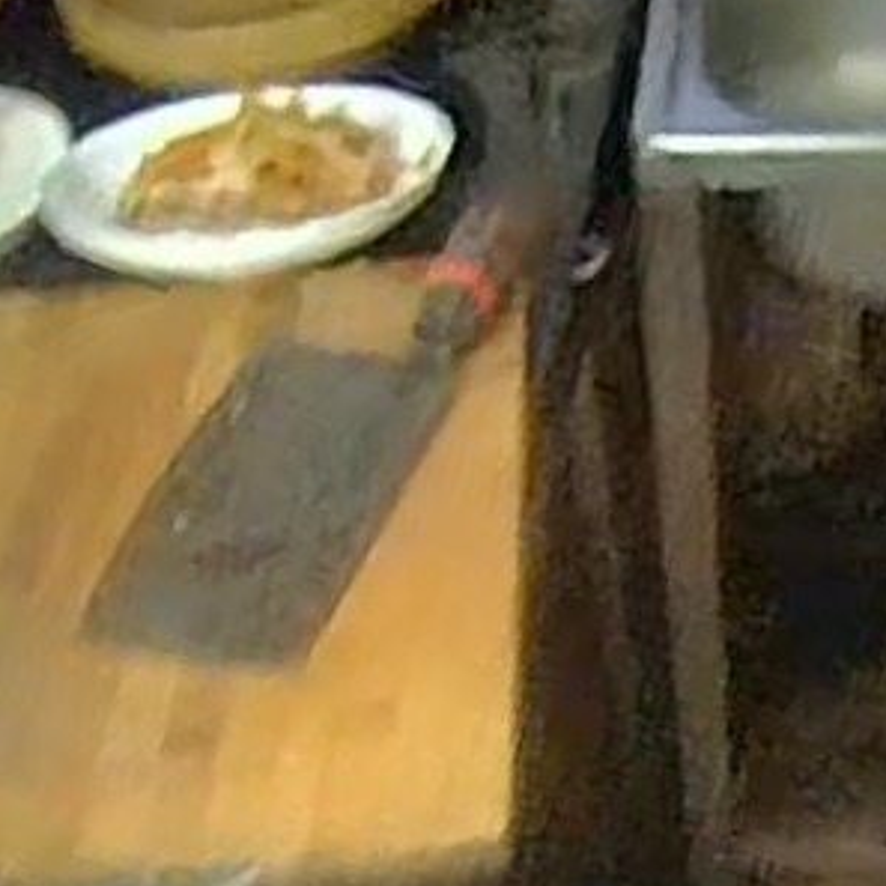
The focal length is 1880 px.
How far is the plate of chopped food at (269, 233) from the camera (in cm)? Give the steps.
Edges: (41, 210), (451, 162)
Actual span: about 20.7 cm
Apparent span = sqrt((451 - 41)^2 + (210 - 162)^2) = 413 px
Depth = focal length * actual span / apparent span = 1880 * 20.7 / 413 = 94.2 cm
